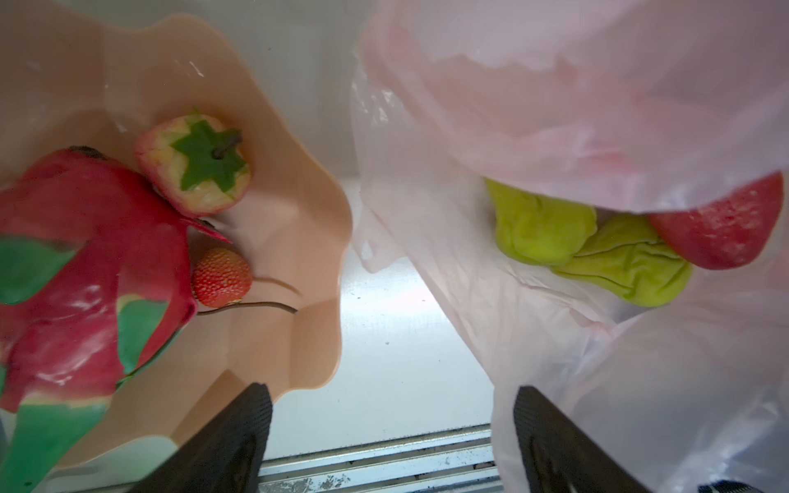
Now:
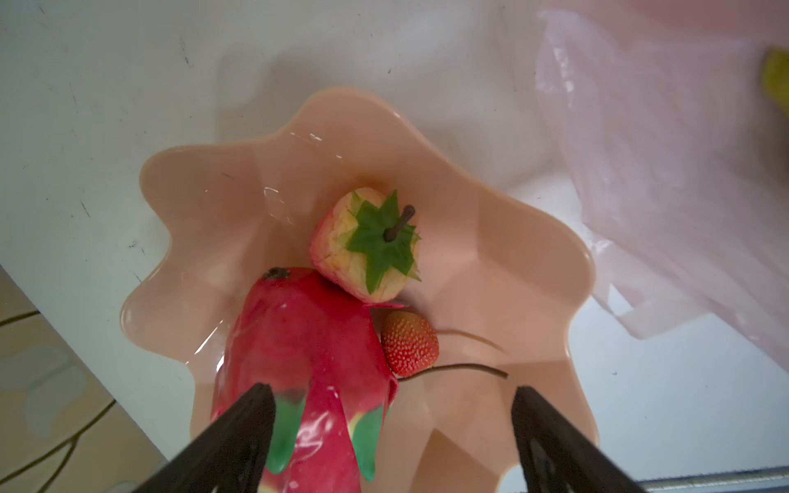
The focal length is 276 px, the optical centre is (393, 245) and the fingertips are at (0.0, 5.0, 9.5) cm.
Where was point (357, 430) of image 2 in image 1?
[127, 310]
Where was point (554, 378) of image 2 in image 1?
[325, 313]
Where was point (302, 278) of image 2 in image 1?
[119, 168]
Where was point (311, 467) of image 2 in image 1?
[57, 332]
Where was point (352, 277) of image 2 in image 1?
[170, 174]
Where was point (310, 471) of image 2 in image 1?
[54, 336]
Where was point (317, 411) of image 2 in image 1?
[84, 277]
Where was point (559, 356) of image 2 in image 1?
[332, 296]
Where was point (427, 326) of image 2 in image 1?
[246, 267]
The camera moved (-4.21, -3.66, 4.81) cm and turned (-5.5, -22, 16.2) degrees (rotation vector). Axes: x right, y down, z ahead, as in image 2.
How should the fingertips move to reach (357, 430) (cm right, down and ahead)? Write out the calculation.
Match in image 1: (127, 310)
Lens distortion: small
Corrected for the turn = (127, 310) rotated by (5.5, 22, -16.2) degrees = (301, 314)
Shift in y = 314 - 430 = -116 px
Pixels from centre = 314 - 245 = 69 px
Depth = (focal length * move down - pixels from centre * move ahead) / shift = (276 * (-3.66) - 69 * 4.81) / (-116) = (-1010.16 - 331.89) / (-116) = -1342.05 / (-116) = 11.6 cm
Right of the camera ~ -1.5 cm
Down from the camera ~ 7.3 cm
From the fingertips = (right, down, depth) - fingertips = (-1.5, 7.3, 11.6) - (0.0, 5.0, 9.5) = (-1.5, 2.3, 2.1) cm
If I closed now, would that point be between the fingertips? no
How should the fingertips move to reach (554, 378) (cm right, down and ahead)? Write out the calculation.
Match in image 1: (325, 313)
Lens distortion: small
Corrected for the turn = (325, 313) rotated by (5.5, 22, -16.2) degrees = (449, 286)
Shift in x = 449 - 554 = -105 px
Pixels from centre = 449 - 393 = 56 px
Depth = (focal length * move right - pixels from centre * move ahead) / shift = (276 * (-4.21) - 56 * 4.81) / (-105) = (-1161.96 - 269.36) / (-105) = -1431.32 / (-105) = 13.6 cm
Right of the camera ~ 8.0 cm
Down from the camera ~ 6.2 cm
From the fingertips = (right, down, depth) - fingertips = (8.0, 6.2, 13.6) - (0.0, 5.0, 9.5) = (8.0, 1.2, 4.1) cm
If I closed now, would that point be between the fingertips? no
